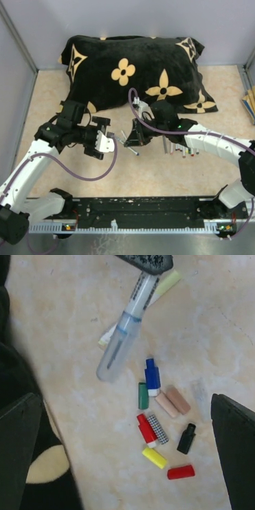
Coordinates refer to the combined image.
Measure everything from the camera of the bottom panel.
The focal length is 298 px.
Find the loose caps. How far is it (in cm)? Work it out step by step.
Position in the image: (158, 427)
Edges: (150, 414), (165, 443)
Size in pixels = sqrt((165 - 150)^2 + (443 - 414)^2) = 33 px
Real size ≈ 3.6 cm
Depth = focal length * real size / size in pixels = 298 * 3.6 / 33 = 32.5 cm
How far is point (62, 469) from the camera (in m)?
0.407
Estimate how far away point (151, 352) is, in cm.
33.7
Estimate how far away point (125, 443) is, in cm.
37.4
